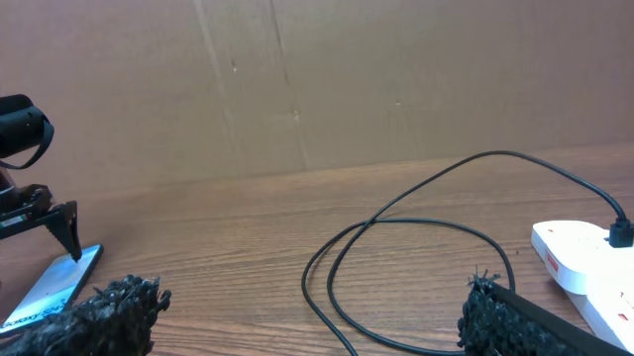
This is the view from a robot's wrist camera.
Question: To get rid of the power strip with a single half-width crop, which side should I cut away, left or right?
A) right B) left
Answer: A)

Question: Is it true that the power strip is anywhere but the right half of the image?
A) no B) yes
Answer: A)

